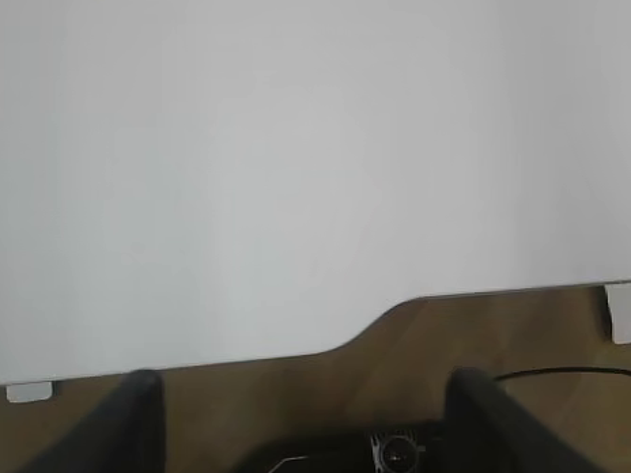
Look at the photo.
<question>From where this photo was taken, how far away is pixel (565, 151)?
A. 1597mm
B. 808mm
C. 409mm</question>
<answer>C. 409mm</answer>
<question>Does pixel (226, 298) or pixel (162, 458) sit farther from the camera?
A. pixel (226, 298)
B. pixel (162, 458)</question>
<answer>A. pixel (226, 298)</answer>
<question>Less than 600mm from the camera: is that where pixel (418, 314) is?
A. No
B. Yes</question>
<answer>A. No</answer>
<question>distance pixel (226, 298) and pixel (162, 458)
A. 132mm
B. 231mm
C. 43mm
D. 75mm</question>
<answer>B. 231mm</answer>
